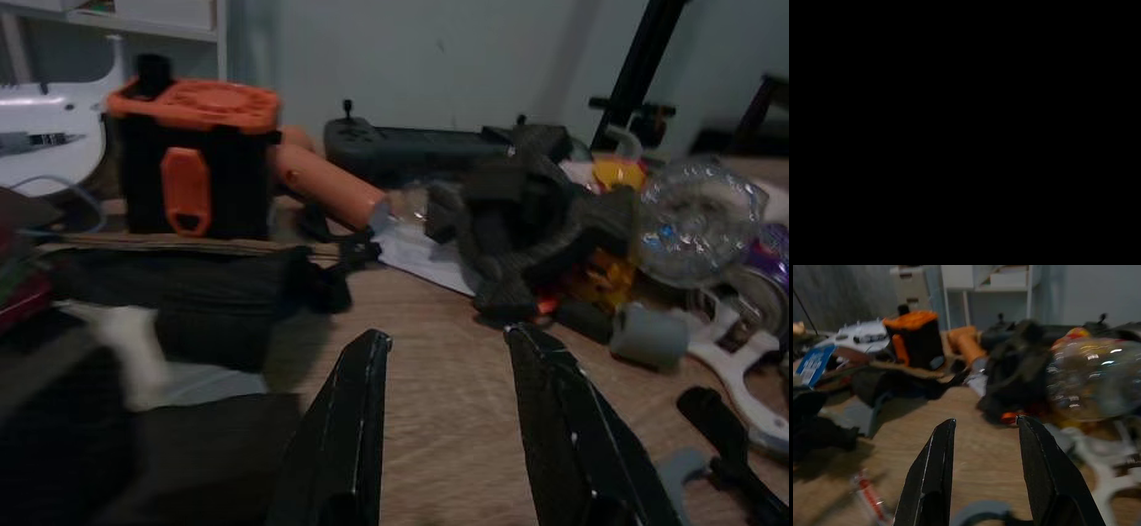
Input: Does the camera see the surface at column 834, row 390 at a greater distance than the surface at column 1120, row 457?
(A) No (B) Yes
Output: B
Input: Of the two, the surface at column 993, row 409 and the surface at column 885, row 498, which one is farther back?
(A) the surface at column 993, row 409 (B) the surface at column 885, row 498
Output: A
Input: I want the one farther from the camera, the surface at column 874, row 449 or the surface at column 1051, row 493.
(A) the surface at column 1051, row 493 (B) the surface at column 874, row 449
Output: B
Input: How far is the surface at column 1120, row 457 away from the surface at column 874, row 449?
(A) 245 mm (B) 436 mm
Output: A
Input: Estimate the distance between the camera and the surface at column 796, row 502.
(A) 217 mm (B) 317 mm
Output: A
Input: Measure the straight-line distance from the surface at column 885, row 498 to the surface at column 834, row 390.
(A) 923 mm (B) 216 mm (C) 446 mm
Output: B
